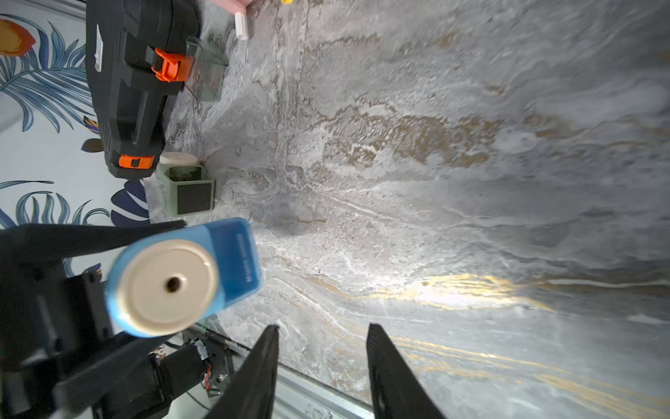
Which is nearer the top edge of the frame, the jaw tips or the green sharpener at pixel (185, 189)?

the green sharpener at pixel (185, 189)

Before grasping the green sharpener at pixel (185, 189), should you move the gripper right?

no

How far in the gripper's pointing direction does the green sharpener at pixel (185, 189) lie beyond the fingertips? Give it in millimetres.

221 mm

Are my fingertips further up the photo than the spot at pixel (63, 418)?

yes

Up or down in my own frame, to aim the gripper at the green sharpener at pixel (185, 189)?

down

